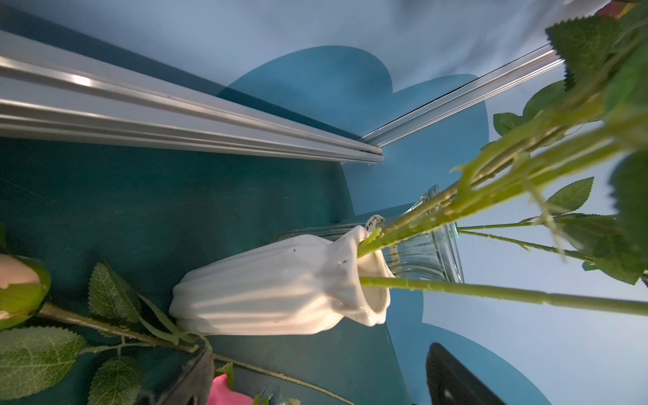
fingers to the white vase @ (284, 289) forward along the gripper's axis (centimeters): 4.0
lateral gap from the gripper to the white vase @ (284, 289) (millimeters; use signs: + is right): -21
